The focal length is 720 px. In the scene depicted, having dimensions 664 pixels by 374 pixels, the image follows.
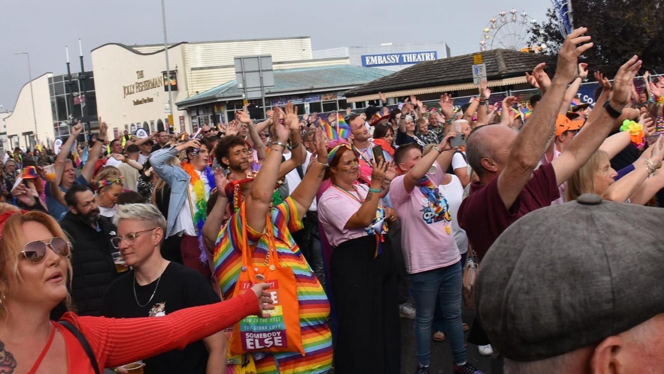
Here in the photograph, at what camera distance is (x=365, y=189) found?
5.72 m

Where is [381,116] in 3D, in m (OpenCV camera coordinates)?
(0.86, -1.22, 12.43)

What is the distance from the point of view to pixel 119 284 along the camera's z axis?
4090 mm

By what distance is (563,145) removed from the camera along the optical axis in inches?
259

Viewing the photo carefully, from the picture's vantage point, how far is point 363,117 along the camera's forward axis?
970cm

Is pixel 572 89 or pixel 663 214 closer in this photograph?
pixel 663 214

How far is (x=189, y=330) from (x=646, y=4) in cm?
2487

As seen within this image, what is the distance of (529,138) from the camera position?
301 cm

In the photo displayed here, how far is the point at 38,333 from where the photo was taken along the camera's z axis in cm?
263

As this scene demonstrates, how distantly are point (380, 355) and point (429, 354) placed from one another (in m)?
1.48

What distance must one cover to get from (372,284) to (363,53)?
5914cm

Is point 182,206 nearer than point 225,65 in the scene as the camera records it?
Yes

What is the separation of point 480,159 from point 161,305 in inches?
72.9

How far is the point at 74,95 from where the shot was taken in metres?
72.2

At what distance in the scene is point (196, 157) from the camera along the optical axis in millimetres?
8371

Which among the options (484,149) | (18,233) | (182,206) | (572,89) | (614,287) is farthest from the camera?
(182,206)

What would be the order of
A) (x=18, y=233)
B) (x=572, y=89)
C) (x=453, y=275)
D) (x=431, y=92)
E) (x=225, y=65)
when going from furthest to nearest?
(x=225, y=65) → (x=431, y=92) → (x=453, y=275) → (x=572, y=89) → (x=18, y=233)

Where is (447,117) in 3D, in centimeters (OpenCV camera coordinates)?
(135, -80, 837)

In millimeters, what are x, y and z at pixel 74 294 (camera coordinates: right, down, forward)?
(-1856, 778, 5215)

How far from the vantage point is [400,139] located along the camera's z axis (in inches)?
443

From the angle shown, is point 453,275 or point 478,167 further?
point 453,275

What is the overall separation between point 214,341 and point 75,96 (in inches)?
2916

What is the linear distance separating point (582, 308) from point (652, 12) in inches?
995
